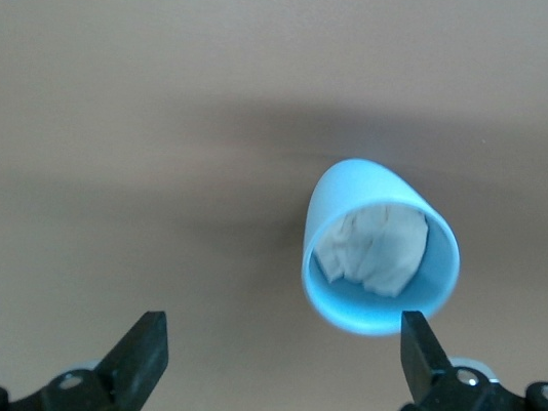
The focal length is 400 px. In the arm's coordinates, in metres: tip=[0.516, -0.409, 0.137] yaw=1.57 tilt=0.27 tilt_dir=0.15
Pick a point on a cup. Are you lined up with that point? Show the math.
Cup: pixel (381, 247)
Where the gripper would land: (287, 184)
Gap right in the image ≈ 0.058 m
Gap up in the image ≈ -0.018 m
Image right, in the arm's axes = (cos(yaw), sin(yaw)) = (cos(1.57), sin(1.57)) = (0.001, 1.000)
Image up, in the arm's axes = (-sin(yaw), cos(yaw)) = (-1.000, 0.001)
Move = gap right * image right + gap up * image up = 0.058 * (0.001, 1.000) + (-0.018) * (-1.000, 0.001) = (0.018, 0.058) m
Goal = tip + move = (0.516, -0.409) + (0.018, 0.058) = (0.534, -0.351) m
Length of the move = sqrt(0.018^2 + 0.058^2) = 0.061 m
Lined up (within 0.02 m)? 0.061 >= 0.02, so no
